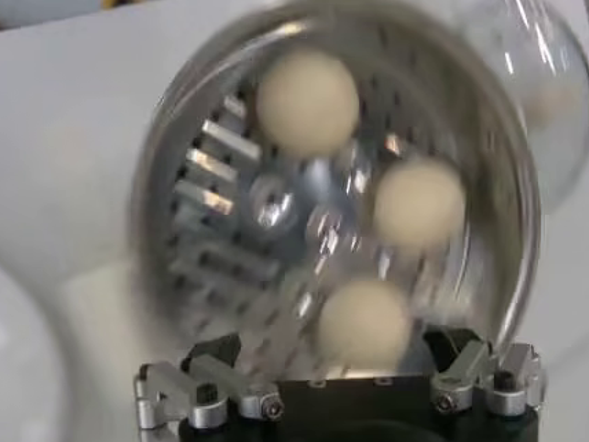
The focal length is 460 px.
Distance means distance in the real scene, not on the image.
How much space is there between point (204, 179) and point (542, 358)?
1.910 ft

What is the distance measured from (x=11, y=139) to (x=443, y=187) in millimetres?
371

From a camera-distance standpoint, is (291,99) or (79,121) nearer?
(291,99)

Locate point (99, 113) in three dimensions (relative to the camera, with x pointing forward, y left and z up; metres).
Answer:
(0.432, 0.182, 0.100)

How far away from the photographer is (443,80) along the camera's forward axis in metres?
0.35

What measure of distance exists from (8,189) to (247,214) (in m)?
0.23

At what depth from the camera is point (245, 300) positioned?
336 millimetres

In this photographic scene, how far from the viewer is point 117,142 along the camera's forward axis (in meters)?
0.44

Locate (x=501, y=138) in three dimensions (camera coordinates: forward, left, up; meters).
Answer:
(0.347, -0.161, 0.064)

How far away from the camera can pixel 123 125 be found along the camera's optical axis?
0.44 m

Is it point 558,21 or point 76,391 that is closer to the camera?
point 76,391

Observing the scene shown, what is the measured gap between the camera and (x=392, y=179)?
1.161 feet

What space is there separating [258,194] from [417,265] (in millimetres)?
153

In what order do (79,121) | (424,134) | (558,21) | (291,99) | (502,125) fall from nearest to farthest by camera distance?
1. (291,99)
2. (502,125)
3. (424,134)
4. (79,121)
5. (558,21)

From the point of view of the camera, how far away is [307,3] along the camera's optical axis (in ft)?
0.90

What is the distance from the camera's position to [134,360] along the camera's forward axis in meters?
0.27

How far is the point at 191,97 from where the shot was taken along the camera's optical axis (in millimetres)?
297

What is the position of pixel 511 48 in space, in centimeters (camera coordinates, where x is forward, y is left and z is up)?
(59.4, -28.7, 22.8)

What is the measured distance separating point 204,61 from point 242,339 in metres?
0.19

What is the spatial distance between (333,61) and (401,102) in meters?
0.08

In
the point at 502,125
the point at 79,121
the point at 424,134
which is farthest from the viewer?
the point at 79,121

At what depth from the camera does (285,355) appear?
346 mm

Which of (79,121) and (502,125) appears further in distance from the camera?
(79,121)
